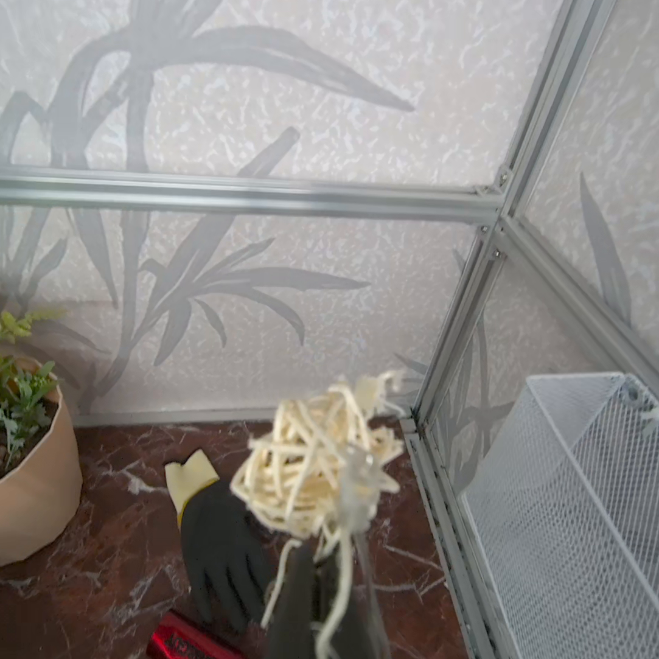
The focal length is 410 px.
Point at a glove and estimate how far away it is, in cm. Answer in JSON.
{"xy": [224, 558], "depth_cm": 52.7}
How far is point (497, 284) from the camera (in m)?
0.570
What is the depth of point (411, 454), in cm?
70.7
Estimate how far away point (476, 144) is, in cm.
49.2
